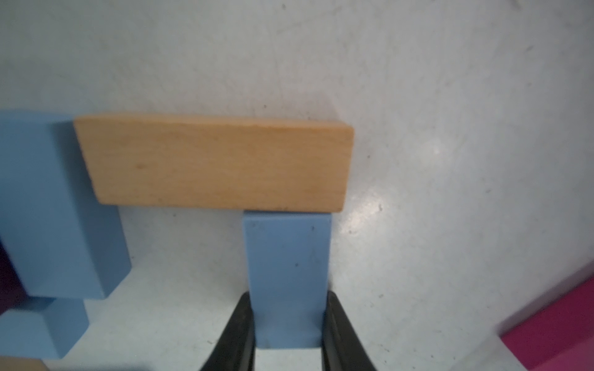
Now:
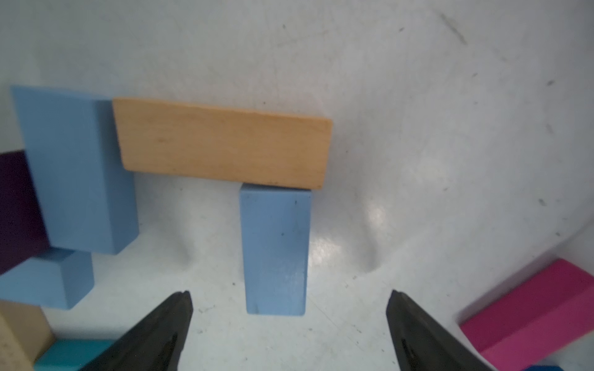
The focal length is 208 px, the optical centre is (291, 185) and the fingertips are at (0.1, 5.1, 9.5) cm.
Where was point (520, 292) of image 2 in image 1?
[573, 299]
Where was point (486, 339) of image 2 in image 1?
[535, 353]
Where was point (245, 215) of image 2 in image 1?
[252, 247]
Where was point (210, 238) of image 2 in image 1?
[213, 266]
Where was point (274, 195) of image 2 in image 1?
[286, 221]
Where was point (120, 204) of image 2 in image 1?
[102, 242]
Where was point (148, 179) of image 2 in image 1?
[134, 208]
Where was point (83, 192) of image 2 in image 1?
[53, 235]
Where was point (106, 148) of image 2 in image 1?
[73, 180]
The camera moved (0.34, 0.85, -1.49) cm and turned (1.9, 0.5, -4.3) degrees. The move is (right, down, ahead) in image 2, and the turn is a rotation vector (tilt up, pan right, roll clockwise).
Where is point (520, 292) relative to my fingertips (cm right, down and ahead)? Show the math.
Match in image 1: (573, 299)
Lens distortion: small
Without the rotation = (573, 299) rotated by (-1.9, -0.5, 4.3) degrees = (564, 328)
Parallax in x = 564 - 520 = 44 px
Pixels from centre = 564 - 291 = 273 px
Depth = (focal length × move right - pixels from centre × move ahead) / parallax = (208 × 0.34 - 273 × (-1.49)) / 44 = (70.72 - (-406.77)) / 44 = 477.49 / 44 = 10.9 cm
Right of the camera ≈ 12.0 cm
Down from the camera ≈ 5.3 cm
Offset = (right, down, depth) - fingertips = (12.0, 5.3, 10.9) - (0.1, 5.1, 9.5) = (11.9, 0.2, 1.4) cm
Between the fingers? no
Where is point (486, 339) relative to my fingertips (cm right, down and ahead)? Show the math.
Match in image 1: (535, 353)
Lens distortion: small
Without the rotation = (535, 353) rotated by (-1.9, -0.5, 4.3) degrees = (524, 381)
Parallax in y = 381 - 339 = 42 px
Pixels from centre = 381 - 185 = 196 px
Depth = (focal length × move down - pixels from centre × move ahead) / parallax = (208 × 0.85 - 196 × (-1.49)) / 42 = (176.8 - (-292.04)) / 42 = 468.84 / 42 = 11.2 cm
Right of the camera ≈ 10.5 cm
Down from the camera ≈ 7.7 cm
Offset = (right, down, depth) - fingertips = (10.5, 7.7, 11.2) - (0.1, 5.1, 9.5) = (10.4, 2.6, 1.7) cm
Between the fingers? no
